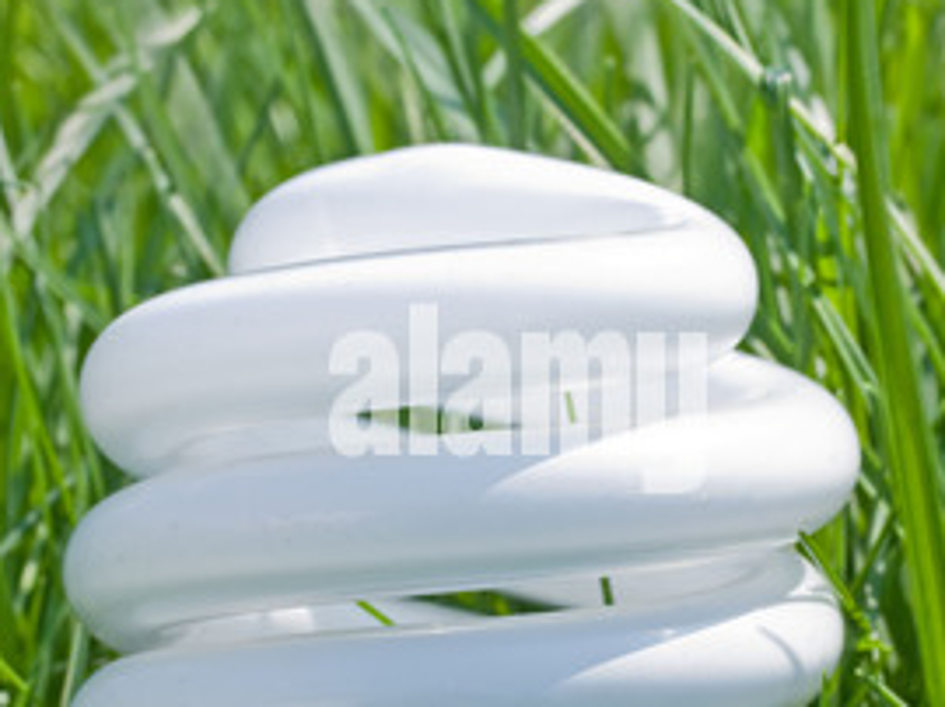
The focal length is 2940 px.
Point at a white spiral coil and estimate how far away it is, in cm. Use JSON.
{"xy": [456, 512], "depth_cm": 19.0}
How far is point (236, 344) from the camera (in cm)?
19.5
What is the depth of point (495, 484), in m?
0.190
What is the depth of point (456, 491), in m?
0.190
